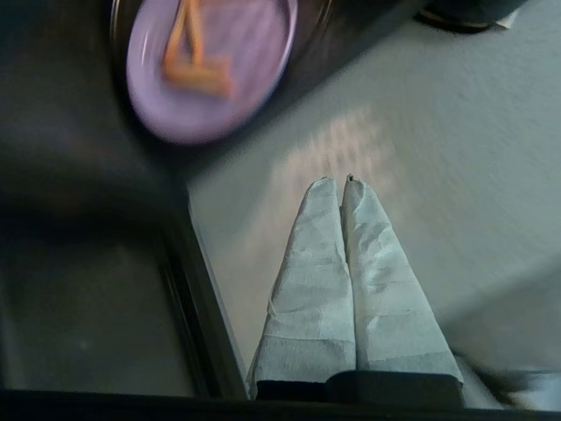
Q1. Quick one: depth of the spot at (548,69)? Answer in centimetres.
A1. 31.5 centimetres

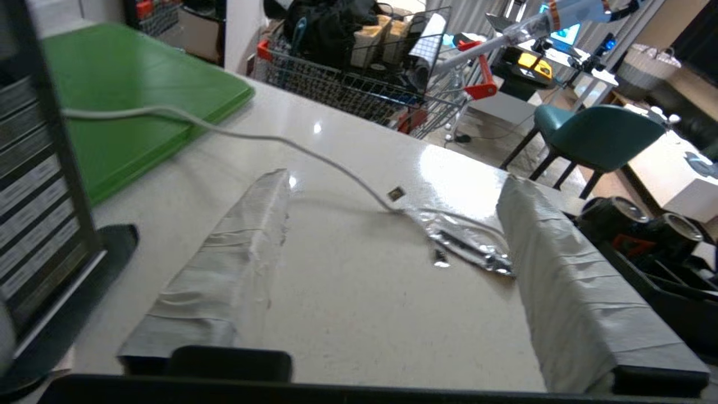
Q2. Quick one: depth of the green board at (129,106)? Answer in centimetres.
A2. 53.3 centimetres

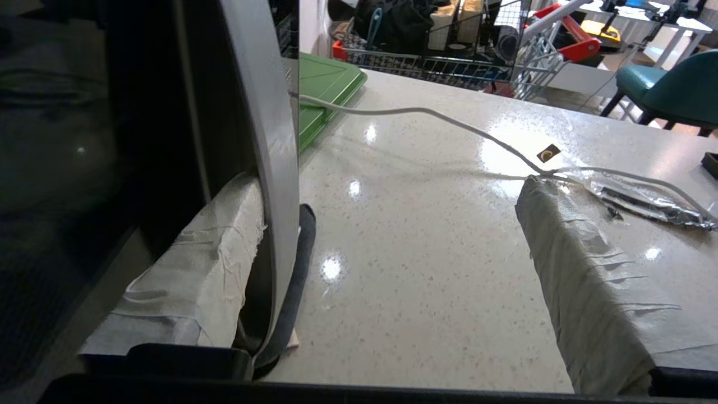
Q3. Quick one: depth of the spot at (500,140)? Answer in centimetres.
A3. 50.7 centimetres

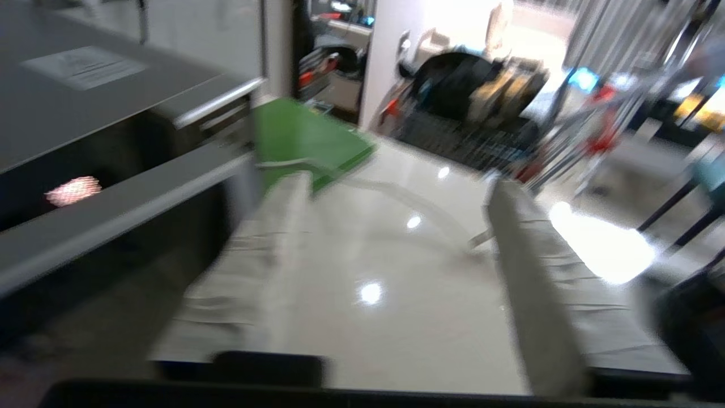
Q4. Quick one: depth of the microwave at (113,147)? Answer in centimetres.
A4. 28.5 centimetres

